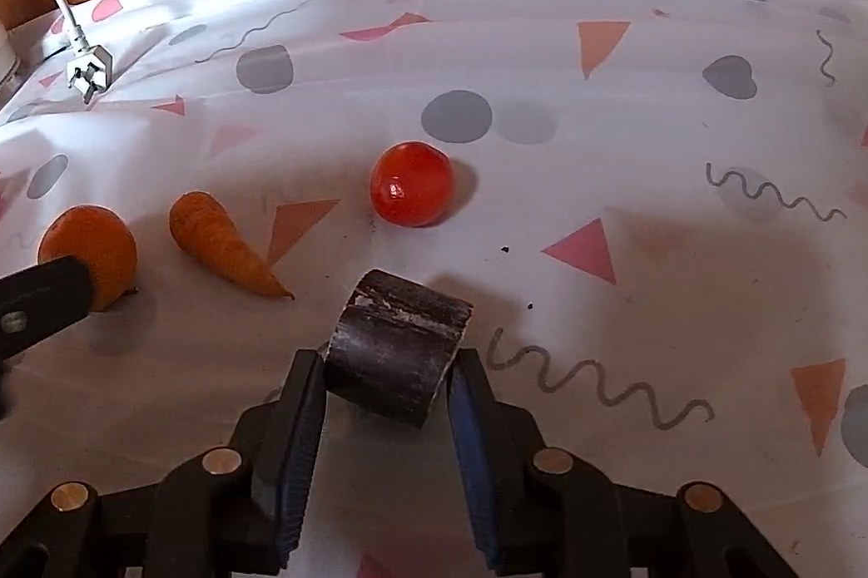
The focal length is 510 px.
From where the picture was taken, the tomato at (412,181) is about 168 millimeters away.
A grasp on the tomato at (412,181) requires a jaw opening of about 28 millimeters.
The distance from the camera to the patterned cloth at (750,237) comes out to 150 millimeters.
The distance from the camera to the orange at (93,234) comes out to 152 millimeters.
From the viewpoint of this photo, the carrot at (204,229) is 171 millimeters away.
